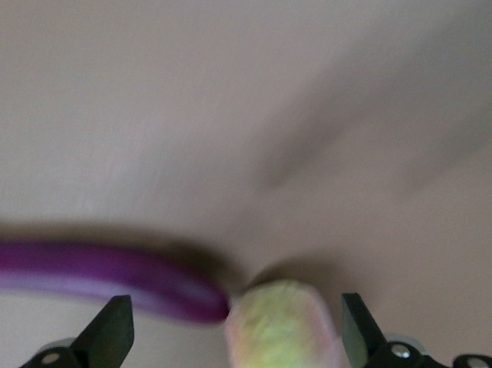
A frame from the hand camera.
If the arm on the image's left takes whichever of the two is further left, which does it take, the eggplant or the peach?

The eggplant.

Turn the image upside down: which of the peach or the eggplant would now appear lower?

The eggplant.

Suppose the left side of the image were blacked out. Would the eggplant be hidden?

Yes.

